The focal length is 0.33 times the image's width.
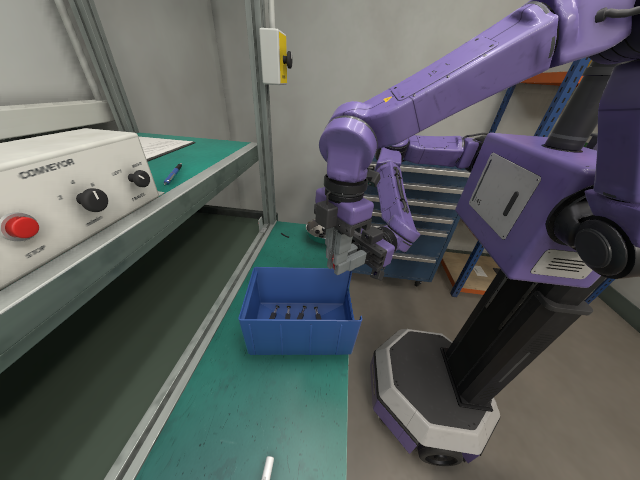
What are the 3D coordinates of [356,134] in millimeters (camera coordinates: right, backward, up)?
(46, -293, 132)

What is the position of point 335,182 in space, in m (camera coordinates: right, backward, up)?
(0.023, -0.351, 0.086)

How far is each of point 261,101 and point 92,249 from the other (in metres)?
0.61

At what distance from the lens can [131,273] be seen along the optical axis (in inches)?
27.10

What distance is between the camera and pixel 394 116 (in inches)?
11.36

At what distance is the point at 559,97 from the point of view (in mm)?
1035

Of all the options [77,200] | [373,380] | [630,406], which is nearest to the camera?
[77,200]

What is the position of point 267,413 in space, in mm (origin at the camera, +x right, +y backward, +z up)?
(-94, -422, -312)

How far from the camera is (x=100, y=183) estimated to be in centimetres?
32.0

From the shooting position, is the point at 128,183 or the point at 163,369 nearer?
the point at 128,183

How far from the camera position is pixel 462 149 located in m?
0.71

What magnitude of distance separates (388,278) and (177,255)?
1.52 meters

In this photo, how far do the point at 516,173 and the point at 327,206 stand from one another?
0.46 m

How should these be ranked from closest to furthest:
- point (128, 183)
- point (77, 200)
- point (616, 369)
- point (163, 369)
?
point (77, 200) → point (128, 183) → point (163, 369) → point (616, 369)

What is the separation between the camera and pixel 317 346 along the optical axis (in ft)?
1.62

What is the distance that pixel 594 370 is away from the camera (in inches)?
52.82

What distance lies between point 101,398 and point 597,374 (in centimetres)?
220.8

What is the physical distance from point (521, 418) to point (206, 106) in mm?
2356

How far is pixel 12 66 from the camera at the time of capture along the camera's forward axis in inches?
23.41

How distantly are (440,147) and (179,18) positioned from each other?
1.36m

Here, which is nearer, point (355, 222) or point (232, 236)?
point (355, 222)

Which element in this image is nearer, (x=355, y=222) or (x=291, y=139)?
(x=355, y=222)

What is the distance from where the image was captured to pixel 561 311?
0.60 m
